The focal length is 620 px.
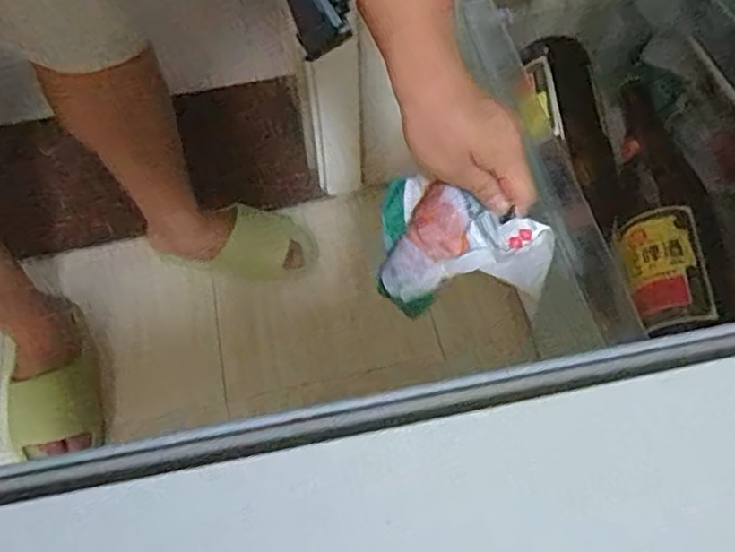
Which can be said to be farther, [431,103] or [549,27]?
[549,27]

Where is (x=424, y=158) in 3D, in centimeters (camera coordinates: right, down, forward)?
(3.8, -7.9, 41.3)

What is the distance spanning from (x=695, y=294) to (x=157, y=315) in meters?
0.700

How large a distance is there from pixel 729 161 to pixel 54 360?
82.2 cm

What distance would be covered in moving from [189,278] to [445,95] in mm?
623

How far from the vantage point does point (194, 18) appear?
3.778 ft

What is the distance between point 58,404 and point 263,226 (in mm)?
366

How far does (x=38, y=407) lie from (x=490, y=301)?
61.5cm

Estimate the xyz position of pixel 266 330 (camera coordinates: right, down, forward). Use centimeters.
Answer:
(-14.2, 7.6, 86.7)

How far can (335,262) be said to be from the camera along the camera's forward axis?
915 millimetres

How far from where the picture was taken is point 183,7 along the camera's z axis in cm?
114.2

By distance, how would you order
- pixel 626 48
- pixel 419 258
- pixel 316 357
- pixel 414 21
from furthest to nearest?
pixel 316 357 → pixel 626 48 → pixel 419 258 → pixel 414 21

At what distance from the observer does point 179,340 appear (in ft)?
2.833

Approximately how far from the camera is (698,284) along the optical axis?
43.1 cm

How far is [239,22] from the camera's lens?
1178mm

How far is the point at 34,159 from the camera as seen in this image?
0.969 m

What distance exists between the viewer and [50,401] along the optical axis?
2.635 feet

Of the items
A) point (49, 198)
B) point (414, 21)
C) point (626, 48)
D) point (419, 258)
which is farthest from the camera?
point (49, 198)

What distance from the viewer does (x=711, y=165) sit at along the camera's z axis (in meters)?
0.555

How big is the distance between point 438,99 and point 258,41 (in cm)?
90.7

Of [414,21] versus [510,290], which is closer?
[414,21]

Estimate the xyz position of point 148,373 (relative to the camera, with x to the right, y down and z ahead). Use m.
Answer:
(-0.293, 0.130, 0.826)

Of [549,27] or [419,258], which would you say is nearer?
[419,258]
